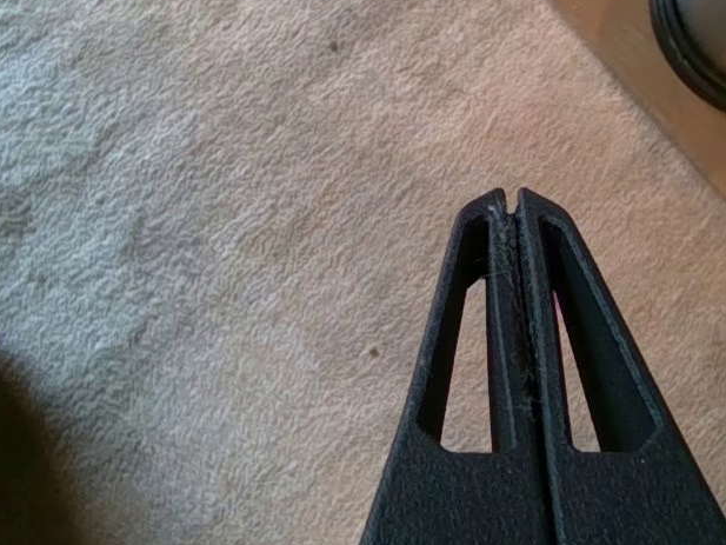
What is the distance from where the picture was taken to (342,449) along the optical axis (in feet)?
2.215

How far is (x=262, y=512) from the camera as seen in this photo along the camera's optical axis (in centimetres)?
67.2

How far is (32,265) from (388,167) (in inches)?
12.81

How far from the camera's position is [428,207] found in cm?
69.8

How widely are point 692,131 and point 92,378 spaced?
582 mm

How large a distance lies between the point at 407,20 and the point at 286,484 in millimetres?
434

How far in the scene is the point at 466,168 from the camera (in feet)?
2.297

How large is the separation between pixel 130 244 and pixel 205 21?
218mm

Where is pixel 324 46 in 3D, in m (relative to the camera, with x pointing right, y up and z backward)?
(-0.036, 0.210, -0.725)

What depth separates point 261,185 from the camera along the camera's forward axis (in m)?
0.710

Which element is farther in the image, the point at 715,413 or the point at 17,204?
the point at 17,204

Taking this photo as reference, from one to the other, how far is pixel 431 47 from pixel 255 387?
13.73 inches

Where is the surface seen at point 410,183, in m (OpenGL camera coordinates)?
(0.043, 0.080, -0.702)

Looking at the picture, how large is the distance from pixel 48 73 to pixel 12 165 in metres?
0.091

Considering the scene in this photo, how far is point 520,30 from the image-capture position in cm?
71.5

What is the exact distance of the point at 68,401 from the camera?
0.696m

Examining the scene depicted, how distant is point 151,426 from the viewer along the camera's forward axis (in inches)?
27.08

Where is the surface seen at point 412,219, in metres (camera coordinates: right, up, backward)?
(0.045, 0.047, -0.698)

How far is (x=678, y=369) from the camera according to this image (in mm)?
662
